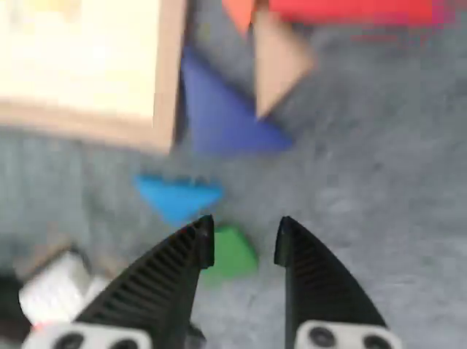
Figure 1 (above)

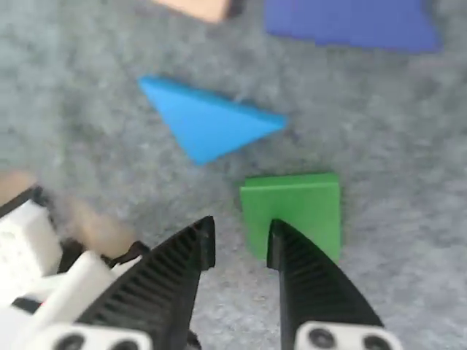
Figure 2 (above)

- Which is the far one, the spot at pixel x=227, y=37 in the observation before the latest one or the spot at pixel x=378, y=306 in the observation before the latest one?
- the spot at pixel x=378, y=306 in the observation before the latest one
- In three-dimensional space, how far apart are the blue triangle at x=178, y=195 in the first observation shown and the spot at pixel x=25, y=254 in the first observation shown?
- about 12.3 cm
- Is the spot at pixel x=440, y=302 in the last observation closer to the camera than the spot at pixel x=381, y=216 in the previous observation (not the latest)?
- yes
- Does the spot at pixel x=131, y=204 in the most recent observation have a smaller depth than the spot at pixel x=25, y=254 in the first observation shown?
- yes
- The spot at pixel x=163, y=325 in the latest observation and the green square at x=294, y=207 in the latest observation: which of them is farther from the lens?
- the green square at x=294, y=207 in the latest observation
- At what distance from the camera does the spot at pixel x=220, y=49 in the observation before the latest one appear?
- about 14.9 cm
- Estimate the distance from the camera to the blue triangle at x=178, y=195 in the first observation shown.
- about 17.7 cm
